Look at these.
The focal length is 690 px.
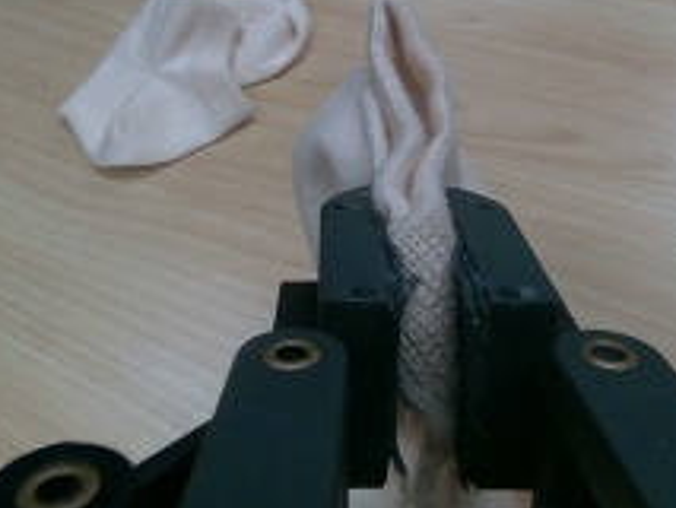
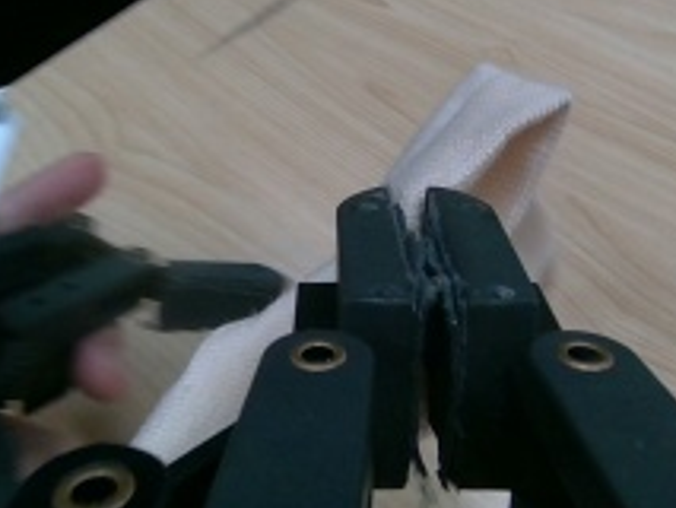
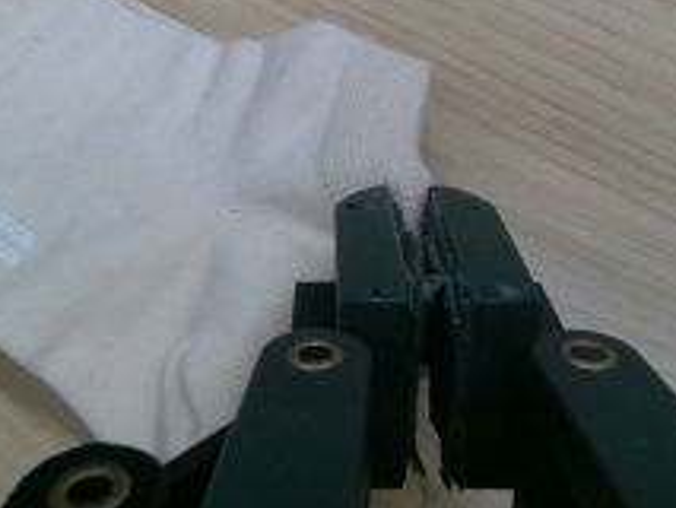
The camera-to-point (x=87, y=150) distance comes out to 5.8 inches.
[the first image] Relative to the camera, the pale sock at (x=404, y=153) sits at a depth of 4.4 inches.
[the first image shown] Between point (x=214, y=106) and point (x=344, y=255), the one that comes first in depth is point (x=344, y=255).
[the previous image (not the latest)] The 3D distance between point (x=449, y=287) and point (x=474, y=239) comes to 0.4 inches.
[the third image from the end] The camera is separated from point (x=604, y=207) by 9.6 inches.
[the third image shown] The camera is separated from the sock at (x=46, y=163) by 5.8 inches.
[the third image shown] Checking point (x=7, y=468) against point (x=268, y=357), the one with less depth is point (x=268, y=357).
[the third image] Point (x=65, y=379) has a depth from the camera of 4.4 inches.
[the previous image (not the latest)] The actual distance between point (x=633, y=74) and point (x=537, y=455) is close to 11.7 inches.
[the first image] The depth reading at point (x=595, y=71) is 11.4 inches.
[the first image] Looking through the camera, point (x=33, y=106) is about 12.6 inches away.
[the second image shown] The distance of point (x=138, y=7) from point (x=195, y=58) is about 2.6 inches.
